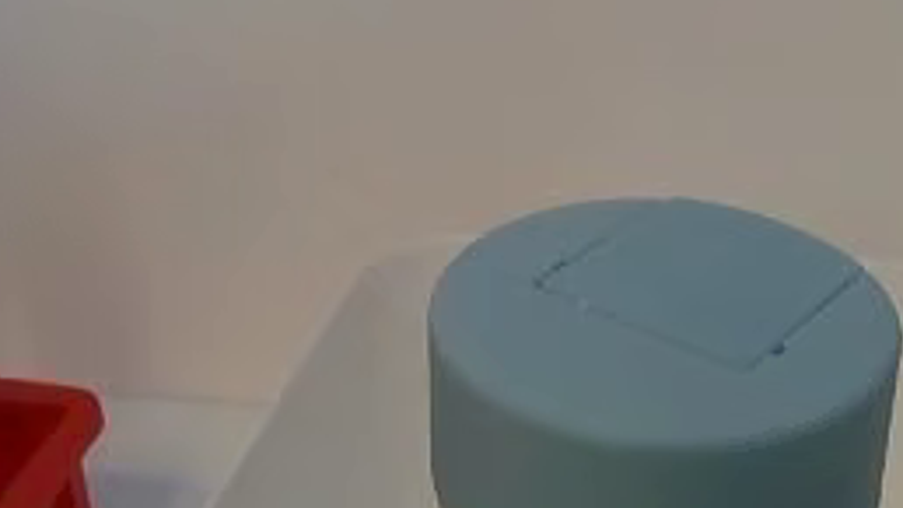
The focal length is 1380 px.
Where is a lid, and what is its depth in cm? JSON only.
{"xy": [659, 369], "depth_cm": 12.3}
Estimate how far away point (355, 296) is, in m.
0.404
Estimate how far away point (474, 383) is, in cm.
12.1
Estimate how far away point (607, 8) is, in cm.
45.5
